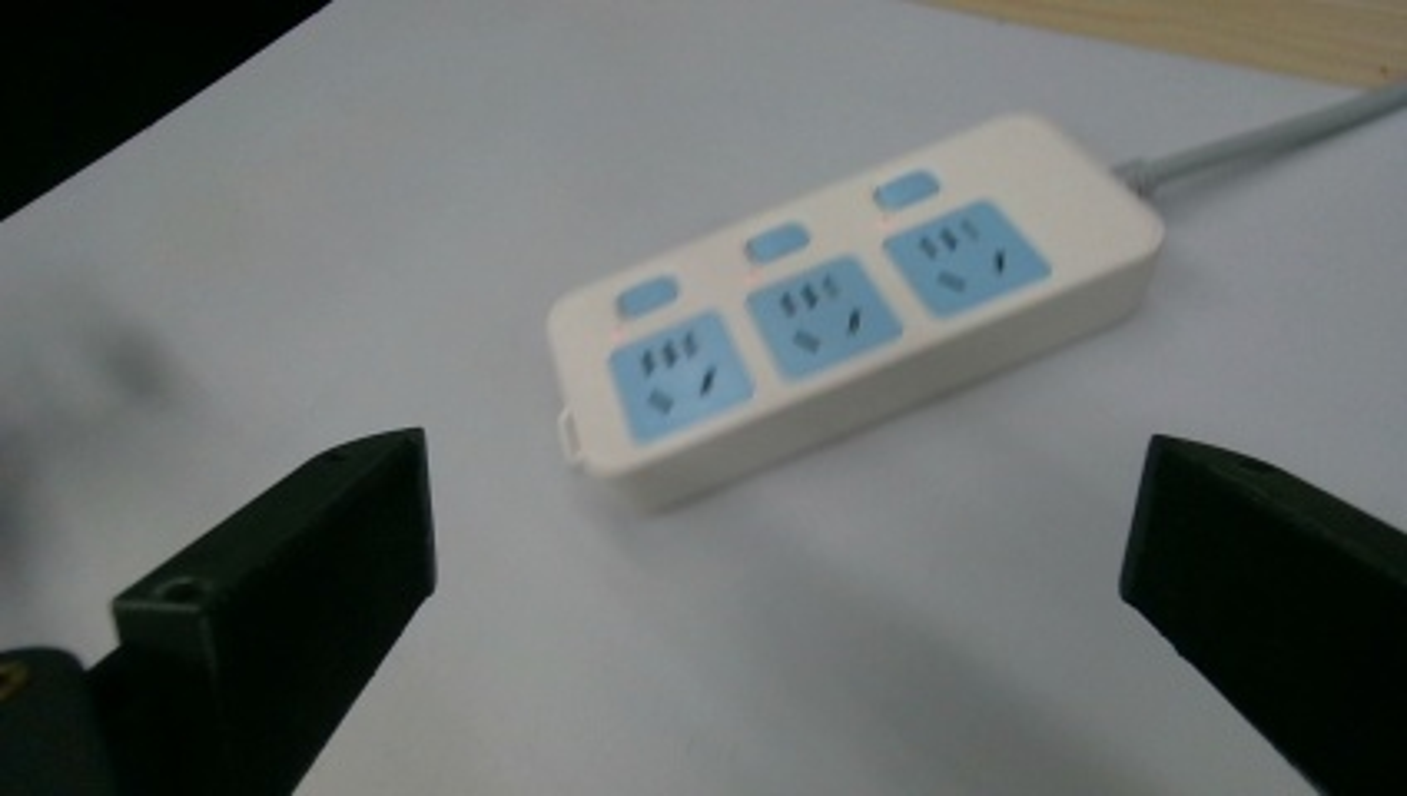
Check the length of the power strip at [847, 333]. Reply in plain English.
The longest measurement of the power strip at [847, 333] is around 169mm.
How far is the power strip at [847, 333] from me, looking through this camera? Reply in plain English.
From the lens, the power strip at [847, 333] is about 191mm away.
